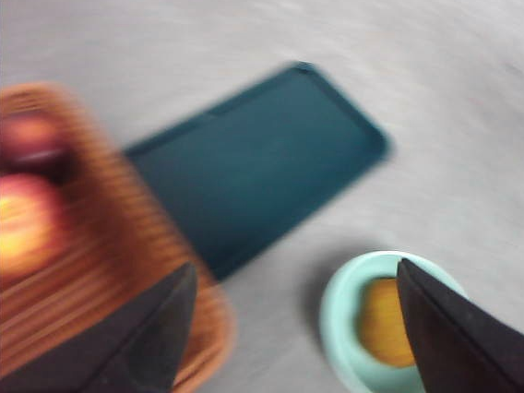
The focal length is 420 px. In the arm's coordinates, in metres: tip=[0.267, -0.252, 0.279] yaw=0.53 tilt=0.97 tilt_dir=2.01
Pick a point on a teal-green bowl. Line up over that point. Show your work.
Teal-green bowl: pixel (358, 369)
Spot straight below the gripper: (262, 392)
Error right in the image ≈ 0.080 m
Error up in the image ≈ 0.018 m
Image right, in the arm's axes = (cos(yaw), sin(yaw)) = (cos(0.53), sin(0.53)) = (0.863, 0.506)
Image up, in the arm's axes = (-sin(yaw), cos(yaw)) = (-0.506, 0.863)
Move = error right * image right + error up * image up = 0.080 * (0.863, 0.506) + 0.018 * (-0.506, 0.863) = (0.060, 0.056) m
Goal = tip + move = (0.267, -0.252) + (0.060, 0.056) = (0.327, -0.196) m
Length of the move = sqrt(0.060^2 + 0.056^2) = 0.082 m
Lined up before the move (within 0.02 m)? 0.082 >= 0.02, so no
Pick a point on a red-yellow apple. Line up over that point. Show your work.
Red-yellow apple: pixel (29, 206)
Spot straight below the gripper: (262, 392)
Error right in the image ≈ -0.174 m
Error up in the image ≈ 0.108 m
Image right, in the arm's axes = (cos(yaw), sin(yaw)) = (cos(0.53), sin(0.53)) = (0.863, 0.506)
Image up, in the arm's axes = (-sin(yaw), cos(yaw)) = (-0.506, 0.863)
Move = error right * image right + error up * image up = -0.174 * (0.863, 0.506) + 0.108 * (-0.506, 0.863) = (-0.205, 0.005) m
Goal = tip + move = (0.267, -0.252) + (-0.205, 0.005) = (0.062, -0.247) m
Length of the move = sqrt((-0.205)^2 + 0.005^2) = 0.205 m
Lined up before the move (within 0.02 m)? 0.205 >= 0.02, so no
